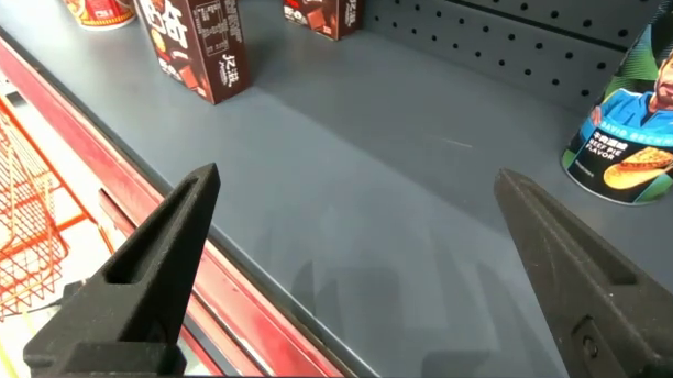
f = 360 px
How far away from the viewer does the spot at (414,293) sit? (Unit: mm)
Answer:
218 millimeters.
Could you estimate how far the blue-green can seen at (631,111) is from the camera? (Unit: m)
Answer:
0.230 meters.
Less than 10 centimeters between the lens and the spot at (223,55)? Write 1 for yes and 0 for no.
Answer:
0
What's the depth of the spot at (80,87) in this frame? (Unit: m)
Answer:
0.361 meters.
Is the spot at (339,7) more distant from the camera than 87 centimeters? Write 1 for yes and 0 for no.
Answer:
0
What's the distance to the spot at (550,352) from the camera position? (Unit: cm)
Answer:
19.7 centimeters.
